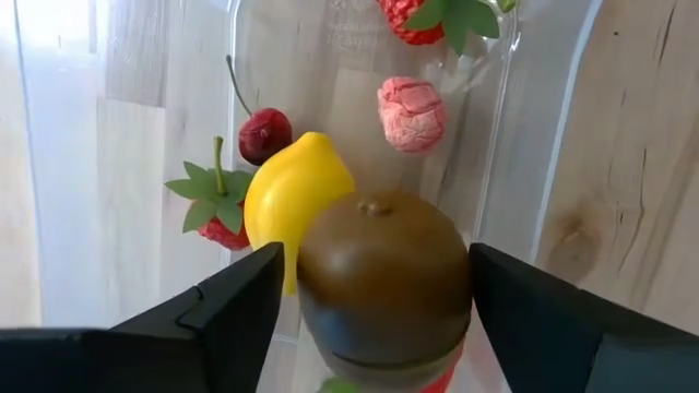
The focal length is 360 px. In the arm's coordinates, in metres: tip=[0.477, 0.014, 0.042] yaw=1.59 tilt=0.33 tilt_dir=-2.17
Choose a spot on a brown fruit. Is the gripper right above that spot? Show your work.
Brown fruit: pixel (381, 268)
Where the gripper would land: (384, 261)
Gap right in the picture ≈ 0.004 m
Gap up in the picture ≈ 0.006 m
Picture right, in the arm's axes = (cos(yaw), sin(yaw)) = (cos(1.59), sin(1.59)) = (-0.019, 1.000)
Picture up, in the arm's axes = (-sin(yaw), cos(yaw)) = (-1.000, -0.019)
Move = gap right · picture right + gap up · picture up = 0.004 · (-0.019, 1.000) + 0.006 · (-1.000, -0.019) = (-0.006, 0.004) m
New position = tip + move = (0.477, 0.014) + (-0.006, 0.004) = (0.471, 0.018) m
Length of the move = √((-0.006)² + 0.004²) = 0.007 m
Lined up (within 0.02 m)? 0.007 < 0.02, so yes
